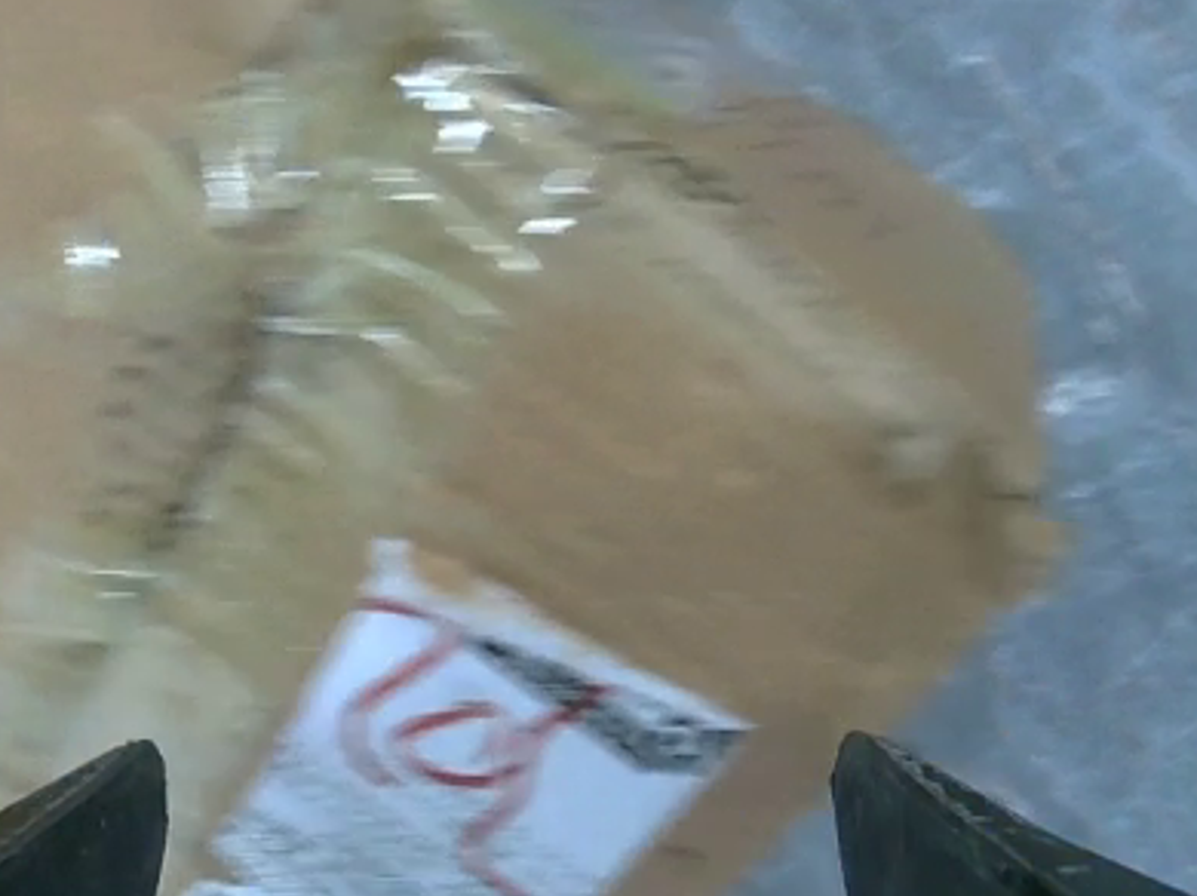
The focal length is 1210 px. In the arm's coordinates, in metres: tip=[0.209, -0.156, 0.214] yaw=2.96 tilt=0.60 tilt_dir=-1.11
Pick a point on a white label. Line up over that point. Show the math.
White label: pixel (471, 774)
Going straight down, the gripper lands at: (547, 709)
Error right in the image ≈ -0.011 m
Error up in the image ≈ -0.012 m
Image right, in the arm's axes = (cos(yaw), sin(yaw)) = (cos(2.96), sin(2.96)) = (-0.984, 0.181)
Image up, in the arm's axes = (-sin(yaw), cos(yaw)) = (-0.181, -0.984)
Move = error right * image right + error up * image up = -0.011 * (-0.984, 0.181) + (-0.012) * (-0.181, -0.984) = (0.013, 0.010) m
Goal = tip + move = (0.209, -0.156) + (0.013, 0.010) = (0.222, -0.146) m
Length of the move = sqrt(0.013^2 + 0.010^2) = 0.016 m
Lined up already (within 0.02 m)? 0.016 < 0.02, so yes
